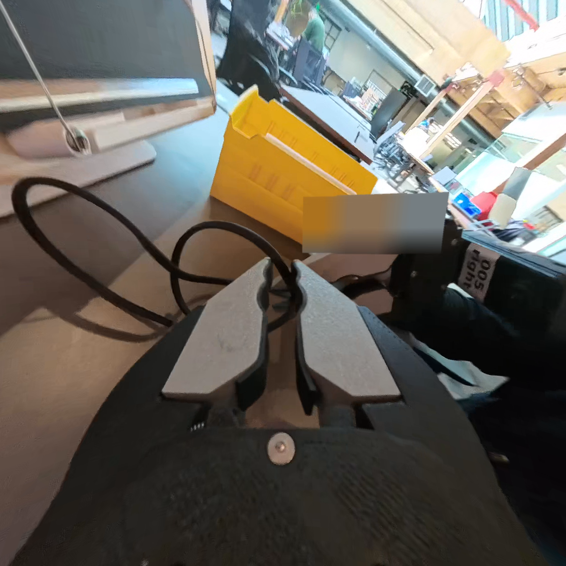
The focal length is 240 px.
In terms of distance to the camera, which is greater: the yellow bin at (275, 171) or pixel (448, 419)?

yellow bin at (275, 171)

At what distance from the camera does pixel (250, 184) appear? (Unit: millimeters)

296

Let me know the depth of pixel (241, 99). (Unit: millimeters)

294

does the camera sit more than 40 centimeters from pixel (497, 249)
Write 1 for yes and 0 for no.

0

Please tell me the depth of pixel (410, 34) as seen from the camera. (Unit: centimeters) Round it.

491

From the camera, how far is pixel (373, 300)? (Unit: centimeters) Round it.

19

